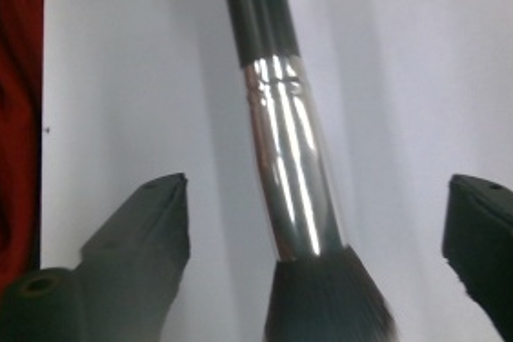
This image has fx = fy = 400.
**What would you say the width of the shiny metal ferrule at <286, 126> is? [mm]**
Around 17 millimetres across.

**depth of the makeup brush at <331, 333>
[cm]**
About 8.8 centimetres.

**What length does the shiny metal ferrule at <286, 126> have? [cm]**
It measures roughly 4.9 centimetres.

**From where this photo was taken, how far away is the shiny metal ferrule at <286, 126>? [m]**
Depth: 0.096 metres.

